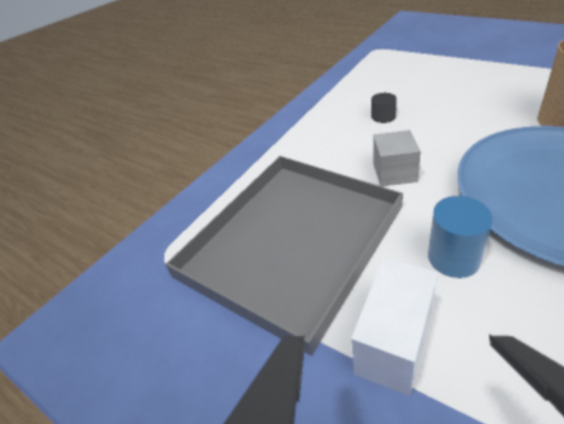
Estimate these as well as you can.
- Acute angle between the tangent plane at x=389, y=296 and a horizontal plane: 0 degrees
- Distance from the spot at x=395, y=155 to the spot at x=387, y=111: 3.9 inches
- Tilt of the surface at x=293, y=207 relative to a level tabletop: 0 degrees
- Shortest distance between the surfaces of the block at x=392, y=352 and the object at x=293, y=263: 0.8 inches
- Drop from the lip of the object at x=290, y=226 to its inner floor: 0.5 inches
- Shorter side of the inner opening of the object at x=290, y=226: 4.6 inches
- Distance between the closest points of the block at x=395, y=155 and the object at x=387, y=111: 2.6 inches
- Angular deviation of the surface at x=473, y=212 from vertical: 90 degrees
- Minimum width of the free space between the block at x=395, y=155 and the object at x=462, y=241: 2.5 inches
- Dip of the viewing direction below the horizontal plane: 43 degrees
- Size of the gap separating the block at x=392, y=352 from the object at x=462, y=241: 1.1 inches
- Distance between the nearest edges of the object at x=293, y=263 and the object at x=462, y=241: 1.3 inches
